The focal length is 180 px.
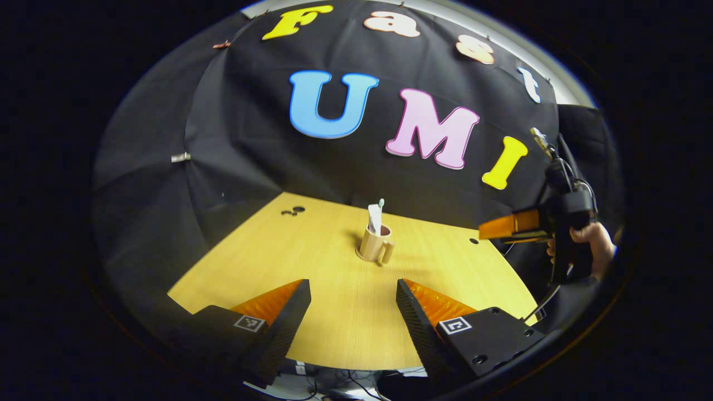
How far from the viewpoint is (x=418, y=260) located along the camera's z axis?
53.4 cm

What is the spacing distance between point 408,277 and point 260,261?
413 millimetres

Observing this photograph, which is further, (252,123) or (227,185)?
(227,185)

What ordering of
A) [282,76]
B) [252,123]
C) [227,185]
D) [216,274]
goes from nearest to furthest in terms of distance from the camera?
1. [216,274]
2. [282,76]
3. [252,123]
4. [227,185]

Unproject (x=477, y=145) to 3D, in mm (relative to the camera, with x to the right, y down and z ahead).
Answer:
(521, -287, 602)

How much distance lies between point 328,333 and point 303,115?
73.7 cm

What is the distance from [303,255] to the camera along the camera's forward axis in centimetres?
47.0

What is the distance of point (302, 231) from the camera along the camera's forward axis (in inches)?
22.77

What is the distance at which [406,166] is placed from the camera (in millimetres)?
680

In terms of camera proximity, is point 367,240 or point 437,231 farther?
point 437,231

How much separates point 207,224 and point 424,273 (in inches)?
35.13

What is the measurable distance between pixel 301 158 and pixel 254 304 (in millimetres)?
682

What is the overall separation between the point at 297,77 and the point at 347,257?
0.74m

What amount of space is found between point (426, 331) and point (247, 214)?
0.87 metres

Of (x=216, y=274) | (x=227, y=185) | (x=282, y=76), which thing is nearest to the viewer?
(x=216, y=274)

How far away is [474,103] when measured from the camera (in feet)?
1.64

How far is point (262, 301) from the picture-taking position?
0.10 meters

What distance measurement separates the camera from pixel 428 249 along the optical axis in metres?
0.60

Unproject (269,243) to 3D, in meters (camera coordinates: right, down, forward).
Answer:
(-0.259, 0.134, 0.479)

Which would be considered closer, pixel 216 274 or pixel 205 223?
pixel 216 274

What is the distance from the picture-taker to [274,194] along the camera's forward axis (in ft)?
2.54

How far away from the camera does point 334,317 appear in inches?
12.00

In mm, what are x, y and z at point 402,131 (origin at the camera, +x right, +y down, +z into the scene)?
(172, -307, 600)
